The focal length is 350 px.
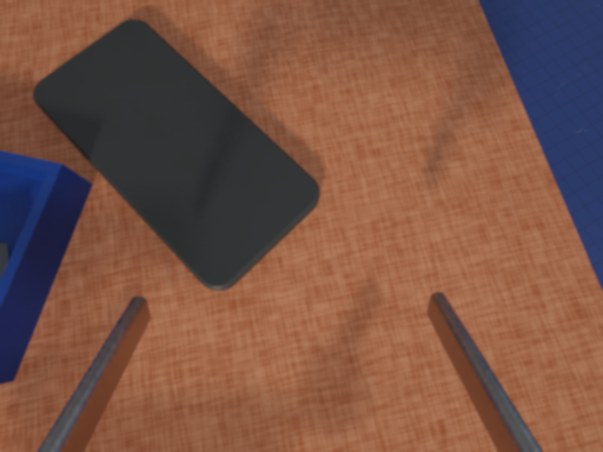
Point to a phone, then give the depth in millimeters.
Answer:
[178, 152], 166 millimeters

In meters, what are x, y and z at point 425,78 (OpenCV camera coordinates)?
(0.066, -0.079, 0.188)

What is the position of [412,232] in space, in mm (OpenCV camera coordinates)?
(53, 3, 166)

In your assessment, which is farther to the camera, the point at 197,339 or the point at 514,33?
the point at 514,33

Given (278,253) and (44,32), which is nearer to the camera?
(278,253)

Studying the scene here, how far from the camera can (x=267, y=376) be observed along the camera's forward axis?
14.9cm

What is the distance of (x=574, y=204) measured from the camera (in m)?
0.171

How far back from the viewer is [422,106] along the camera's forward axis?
184mm

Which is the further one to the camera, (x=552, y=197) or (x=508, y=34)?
(x=508, y=34)

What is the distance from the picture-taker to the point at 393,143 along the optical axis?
17.8 cm

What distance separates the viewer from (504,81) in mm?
188

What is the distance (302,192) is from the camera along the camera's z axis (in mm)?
162

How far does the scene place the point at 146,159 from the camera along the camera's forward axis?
16.5 centimetres

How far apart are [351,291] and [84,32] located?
0.199 metres

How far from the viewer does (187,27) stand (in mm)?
195

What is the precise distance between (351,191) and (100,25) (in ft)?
0.546
